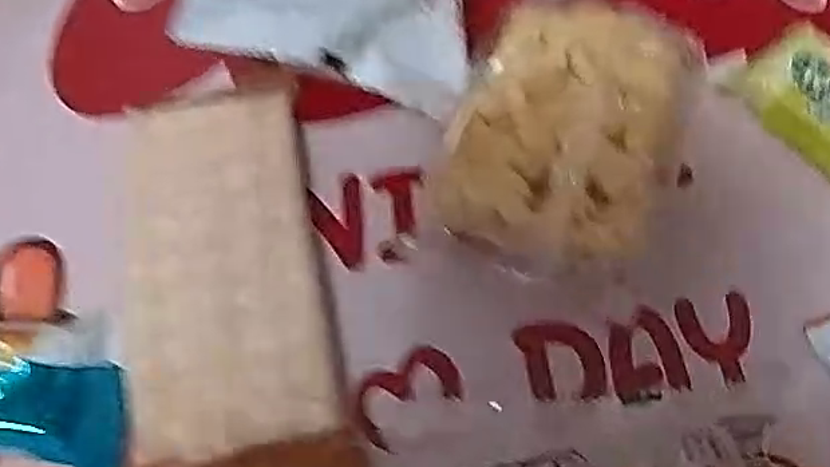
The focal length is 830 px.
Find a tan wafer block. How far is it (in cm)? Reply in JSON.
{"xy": [232, 296], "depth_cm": 21.1}
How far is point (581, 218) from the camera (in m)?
0.217
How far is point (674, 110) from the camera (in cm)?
23.5
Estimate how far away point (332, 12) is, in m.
0.208
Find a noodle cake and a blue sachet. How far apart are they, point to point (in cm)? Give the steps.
Noodle cake: pixel (565, 142), depth ~ 22.1 cm
Blue sachet: pixel (4, 396), depth ~ 18.4 cm
Difference in the image plane ~ 16.3 cm
Depth difference = 22.1 - 18.4 = 3.7 cm
Distance = sqrt(difference in the image plane**2 + depth difference**2) = sqrt(16.3**2 + 3.7**2) = 16.7 cm
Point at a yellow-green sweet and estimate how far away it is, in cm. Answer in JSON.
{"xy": [826, 115], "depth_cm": 25.3}
